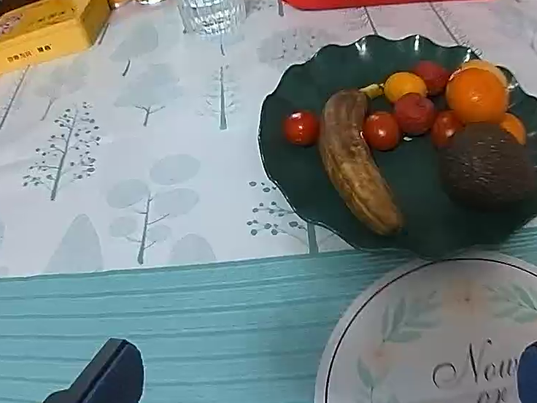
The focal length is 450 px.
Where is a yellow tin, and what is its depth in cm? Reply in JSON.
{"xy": [44, 30], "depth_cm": 44.8}
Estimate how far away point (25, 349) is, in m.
0.27
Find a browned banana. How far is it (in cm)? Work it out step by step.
Pixel: (352, 160)
Opposite edges: (327, 174), (374, 160)
Span in the image = √((374 - 327)² + (174 - 160)²) = 49 px
Physical span ≈ 3.5 cm
Depth = focal length · physical span / span in the image = 450 · 3.5 / 49 = 32.1 cm
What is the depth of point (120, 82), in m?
0.44
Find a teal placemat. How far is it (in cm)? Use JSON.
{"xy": [181, 366], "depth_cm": 26.8}
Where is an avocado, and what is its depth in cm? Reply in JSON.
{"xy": [487, 165], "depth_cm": 28.2}
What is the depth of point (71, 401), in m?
0.08
